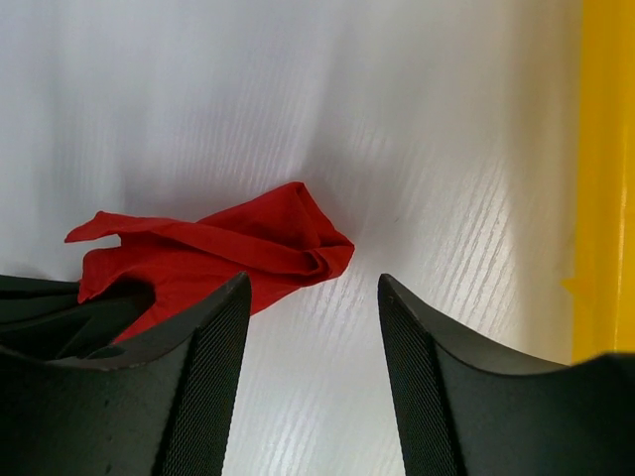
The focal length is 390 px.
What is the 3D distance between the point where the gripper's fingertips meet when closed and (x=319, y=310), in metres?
0.067

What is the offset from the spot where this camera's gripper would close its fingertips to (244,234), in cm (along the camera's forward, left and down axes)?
(4.0, 3.3, -1.9)

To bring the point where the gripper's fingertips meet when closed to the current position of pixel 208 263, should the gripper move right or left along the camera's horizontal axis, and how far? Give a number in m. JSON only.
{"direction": "left", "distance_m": 0.053}

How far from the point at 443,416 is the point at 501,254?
131 mm

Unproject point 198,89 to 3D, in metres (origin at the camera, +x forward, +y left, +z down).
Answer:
(0.195, 0.061, -0.075)

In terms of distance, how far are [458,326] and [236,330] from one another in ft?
0.228

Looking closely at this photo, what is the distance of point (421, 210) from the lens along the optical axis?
0.618 feet

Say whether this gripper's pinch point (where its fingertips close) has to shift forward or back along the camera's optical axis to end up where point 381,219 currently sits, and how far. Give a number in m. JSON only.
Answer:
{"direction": "forward", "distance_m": 0.044}

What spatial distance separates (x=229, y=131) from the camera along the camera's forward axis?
19.7 cm

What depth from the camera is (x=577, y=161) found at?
16.9cm

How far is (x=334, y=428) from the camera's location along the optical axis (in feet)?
0.756

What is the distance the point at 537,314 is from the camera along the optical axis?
19.0cm

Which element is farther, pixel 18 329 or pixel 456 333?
pixel 18 329

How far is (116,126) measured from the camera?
209 millimetres

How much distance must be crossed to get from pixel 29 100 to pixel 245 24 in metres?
0.134

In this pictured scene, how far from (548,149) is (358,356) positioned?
0.139m

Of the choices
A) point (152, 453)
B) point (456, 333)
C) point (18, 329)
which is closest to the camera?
point (152, 453)

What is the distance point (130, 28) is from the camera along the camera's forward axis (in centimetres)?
19.4

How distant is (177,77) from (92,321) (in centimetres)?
12.7

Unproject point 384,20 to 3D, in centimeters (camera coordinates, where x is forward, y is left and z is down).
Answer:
(17.1, -2.9, -9.6)

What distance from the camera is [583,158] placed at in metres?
0.163

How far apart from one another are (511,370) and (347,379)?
166 mm

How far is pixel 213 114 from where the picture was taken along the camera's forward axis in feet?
0.645

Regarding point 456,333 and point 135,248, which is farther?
point 135,248

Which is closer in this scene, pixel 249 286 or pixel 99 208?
pixel 249 286

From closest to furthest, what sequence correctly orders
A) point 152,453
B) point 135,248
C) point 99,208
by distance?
1. point 152,453
2. point 135,248
3. point 99,208

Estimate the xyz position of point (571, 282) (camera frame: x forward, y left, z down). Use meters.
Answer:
(0.173, -0.114, 0.020)
